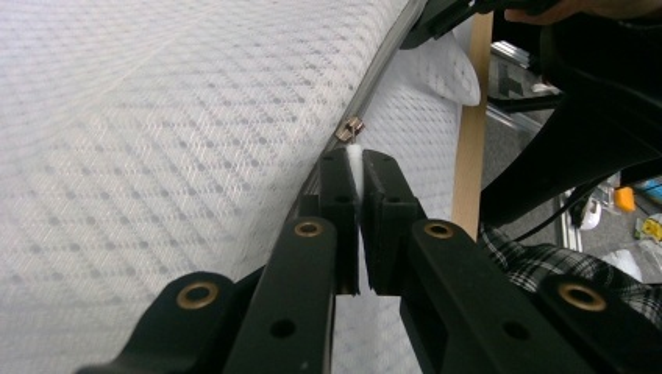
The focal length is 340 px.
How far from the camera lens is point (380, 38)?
0.170 metres

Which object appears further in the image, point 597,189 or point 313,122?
point 597,189

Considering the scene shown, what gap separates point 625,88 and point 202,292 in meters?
0.319

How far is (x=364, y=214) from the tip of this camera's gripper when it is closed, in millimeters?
13

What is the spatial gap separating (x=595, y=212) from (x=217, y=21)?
1551mm

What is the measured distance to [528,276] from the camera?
10.59 inches

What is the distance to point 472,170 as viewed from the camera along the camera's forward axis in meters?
0.220

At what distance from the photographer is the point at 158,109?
0.480 ft

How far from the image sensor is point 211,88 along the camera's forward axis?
0.507 ft

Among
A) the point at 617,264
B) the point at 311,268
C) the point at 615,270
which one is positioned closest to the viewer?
the point at 311,268

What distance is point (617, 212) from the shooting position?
135.9cm

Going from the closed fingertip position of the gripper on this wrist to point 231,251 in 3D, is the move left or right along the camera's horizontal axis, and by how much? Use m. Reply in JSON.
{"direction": "left", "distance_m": 0.050}

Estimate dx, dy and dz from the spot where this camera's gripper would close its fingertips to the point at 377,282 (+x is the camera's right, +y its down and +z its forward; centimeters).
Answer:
(0.2, 2.3, -2.3)

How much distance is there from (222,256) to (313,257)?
78 millimetres

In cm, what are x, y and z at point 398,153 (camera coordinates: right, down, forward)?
(3.7, -1.8, 18.5)

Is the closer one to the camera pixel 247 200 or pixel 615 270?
pixel 247 200

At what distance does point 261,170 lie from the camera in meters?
0.145

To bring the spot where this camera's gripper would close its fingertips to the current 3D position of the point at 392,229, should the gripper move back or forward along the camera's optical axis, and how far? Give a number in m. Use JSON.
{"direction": "back", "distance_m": 0.028}

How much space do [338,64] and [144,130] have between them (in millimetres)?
90

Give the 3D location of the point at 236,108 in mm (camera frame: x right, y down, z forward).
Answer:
(-42, -35, 151)

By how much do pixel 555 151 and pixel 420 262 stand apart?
0.359 meters

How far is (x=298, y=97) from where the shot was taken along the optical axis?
154 mm

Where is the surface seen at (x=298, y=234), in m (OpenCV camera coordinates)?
(-0.007, 0.011, 0.076)

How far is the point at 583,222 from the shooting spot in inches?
48.04

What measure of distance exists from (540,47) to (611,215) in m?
1.426

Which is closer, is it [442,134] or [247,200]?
[247,200]

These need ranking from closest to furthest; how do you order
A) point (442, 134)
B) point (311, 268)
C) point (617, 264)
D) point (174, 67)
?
point (311, 268) < point (174, 67) < point (442, 134) < point (617, 264)
